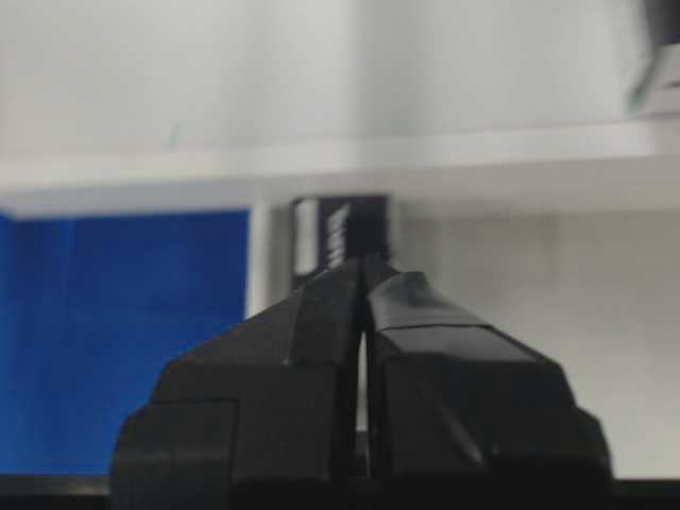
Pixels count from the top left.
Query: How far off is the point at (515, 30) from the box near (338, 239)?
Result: approx 118 mm
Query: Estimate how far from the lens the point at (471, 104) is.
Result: Somewhere near 289 mm.
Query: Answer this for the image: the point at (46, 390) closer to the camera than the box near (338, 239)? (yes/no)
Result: No
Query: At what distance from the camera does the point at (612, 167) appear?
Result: 284 mm from the camera.
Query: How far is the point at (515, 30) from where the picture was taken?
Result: Roughly 294 mm from the viewpoint.
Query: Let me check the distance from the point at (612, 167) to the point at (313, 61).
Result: Close to 136 mm.
